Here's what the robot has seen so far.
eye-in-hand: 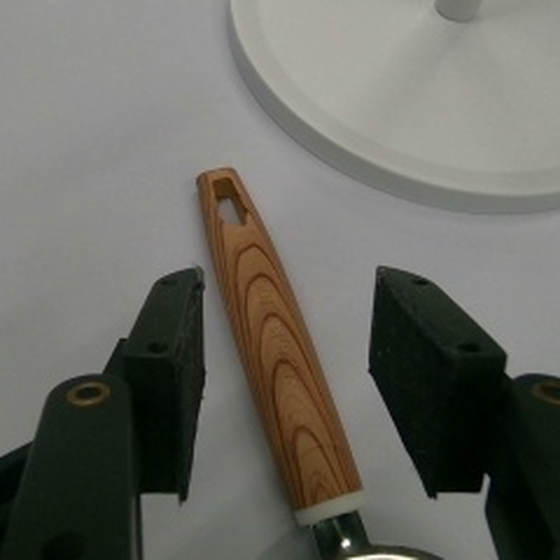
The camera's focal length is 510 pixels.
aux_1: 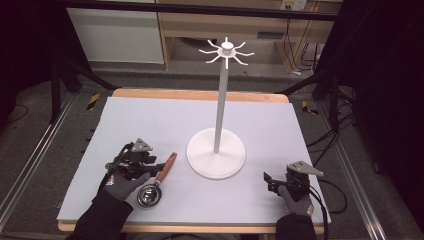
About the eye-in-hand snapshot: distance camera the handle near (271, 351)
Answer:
About 5.9 inches.
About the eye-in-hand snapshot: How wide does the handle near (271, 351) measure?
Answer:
About 0.8 inches.
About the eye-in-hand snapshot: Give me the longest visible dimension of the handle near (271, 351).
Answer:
About 4.6 inches.
